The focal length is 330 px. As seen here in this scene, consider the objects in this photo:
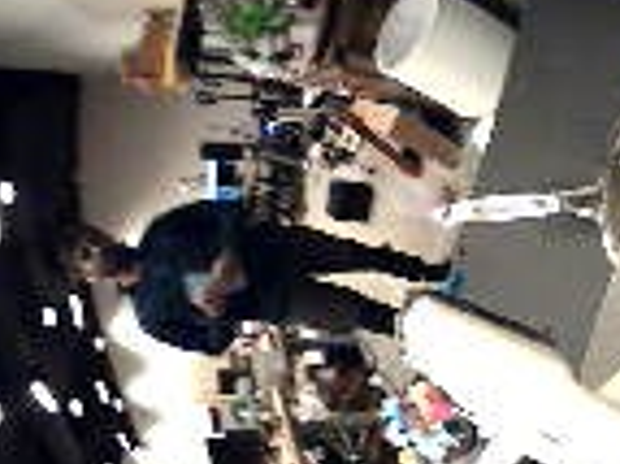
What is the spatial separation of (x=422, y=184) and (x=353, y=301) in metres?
1.004

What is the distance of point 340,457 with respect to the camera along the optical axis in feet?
7.904

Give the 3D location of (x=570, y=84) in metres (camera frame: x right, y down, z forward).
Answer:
(0.279, -0.190, 0.300)

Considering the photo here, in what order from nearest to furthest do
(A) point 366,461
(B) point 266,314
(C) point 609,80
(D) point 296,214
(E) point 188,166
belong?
(C) point 609,80 → (B) point 266,314 → (A) point 366,461 → (D) point 296,214 → (E) point 188,166

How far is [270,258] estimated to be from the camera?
117.2cm

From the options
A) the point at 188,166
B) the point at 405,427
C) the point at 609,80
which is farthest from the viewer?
the point at 188,166

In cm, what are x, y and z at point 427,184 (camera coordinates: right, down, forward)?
(65.3, -29.2, 185.1)

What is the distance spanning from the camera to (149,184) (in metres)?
5.285

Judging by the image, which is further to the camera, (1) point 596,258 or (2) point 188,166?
(2) point 188,166

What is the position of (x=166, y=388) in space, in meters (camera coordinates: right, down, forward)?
(-2.371, 2.299, 4.825)

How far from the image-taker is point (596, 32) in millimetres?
261

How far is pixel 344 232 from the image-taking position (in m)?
2.984

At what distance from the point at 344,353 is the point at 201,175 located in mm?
3983

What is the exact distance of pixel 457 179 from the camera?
159.1cm

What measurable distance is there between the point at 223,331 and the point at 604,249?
3.530ft

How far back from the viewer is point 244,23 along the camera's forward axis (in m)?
0.950

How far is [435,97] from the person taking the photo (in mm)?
909

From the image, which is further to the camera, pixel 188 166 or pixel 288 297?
pixel 188 166

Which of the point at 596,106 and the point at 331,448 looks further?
the point at 331,448

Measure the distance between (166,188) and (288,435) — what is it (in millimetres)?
4703

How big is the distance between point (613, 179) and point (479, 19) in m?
0.768

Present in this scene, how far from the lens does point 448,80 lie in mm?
808

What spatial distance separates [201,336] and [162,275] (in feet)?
0.760
